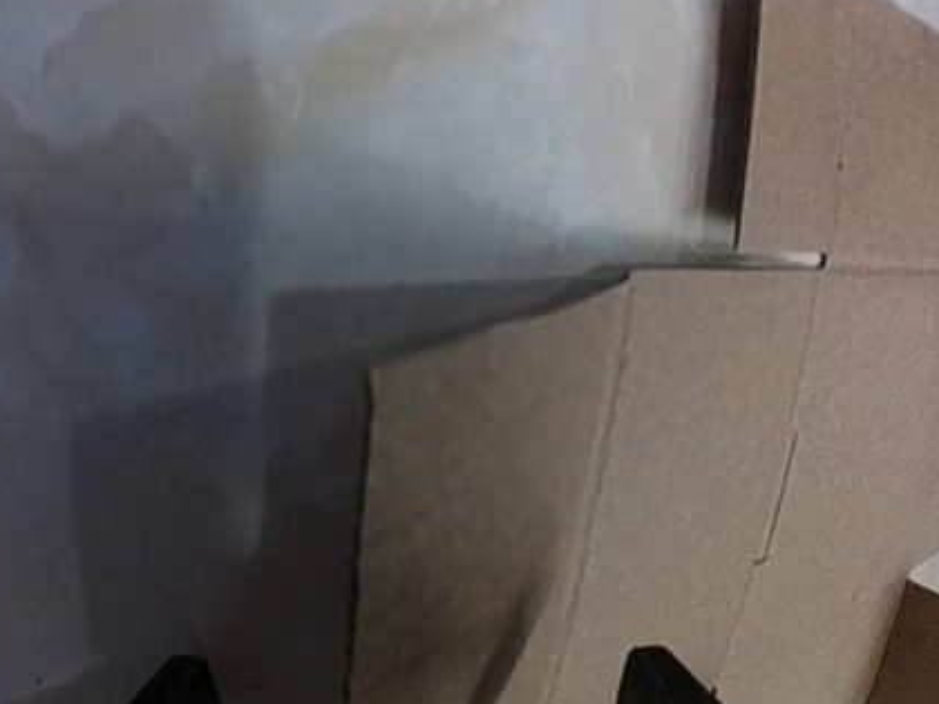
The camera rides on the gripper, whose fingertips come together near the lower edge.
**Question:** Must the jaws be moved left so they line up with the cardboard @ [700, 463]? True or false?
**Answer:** False.

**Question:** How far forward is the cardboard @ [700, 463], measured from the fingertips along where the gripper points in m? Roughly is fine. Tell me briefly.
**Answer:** Something like 0.05 m.

